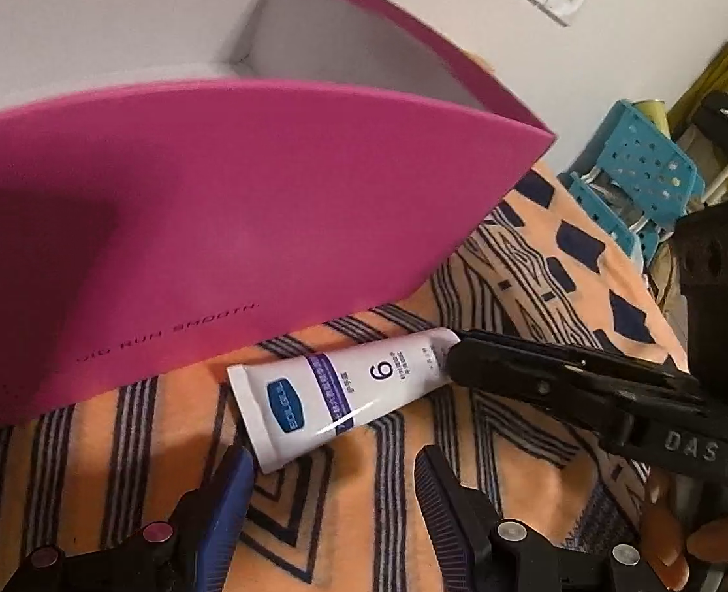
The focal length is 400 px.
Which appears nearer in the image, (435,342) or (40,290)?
(40,290)

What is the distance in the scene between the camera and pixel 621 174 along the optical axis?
0.712 m

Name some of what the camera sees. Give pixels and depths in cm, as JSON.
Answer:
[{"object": "pink box", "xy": [124, 219], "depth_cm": 6.5}, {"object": "white tube", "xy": [333, 399], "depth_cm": 13.5}, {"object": "blue plastic chair", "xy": [640, 174], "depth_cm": 67.3}]

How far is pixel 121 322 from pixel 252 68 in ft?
0.858

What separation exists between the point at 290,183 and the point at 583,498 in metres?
0.198

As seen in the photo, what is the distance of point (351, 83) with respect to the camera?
19.9 centimetres

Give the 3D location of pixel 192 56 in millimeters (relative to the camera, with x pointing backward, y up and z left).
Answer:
(-246, 187, 123)

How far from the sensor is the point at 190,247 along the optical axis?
0.273 ft

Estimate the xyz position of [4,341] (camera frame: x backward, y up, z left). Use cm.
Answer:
(-6.5, -0.7, 8.2)

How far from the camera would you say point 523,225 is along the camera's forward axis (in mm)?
307

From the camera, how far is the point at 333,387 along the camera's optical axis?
0.450ft

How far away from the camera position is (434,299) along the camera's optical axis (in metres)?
0.205

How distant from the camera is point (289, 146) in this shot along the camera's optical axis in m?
0.074

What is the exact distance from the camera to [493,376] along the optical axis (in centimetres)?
14.6

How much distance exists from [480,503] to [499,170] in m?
0.104

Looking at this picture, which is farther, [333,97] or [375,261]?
[375,261]

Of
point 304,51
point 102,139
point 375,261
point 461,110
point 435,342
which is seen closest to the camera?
point 102,139

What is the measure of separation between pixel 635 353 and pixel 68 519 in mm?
359
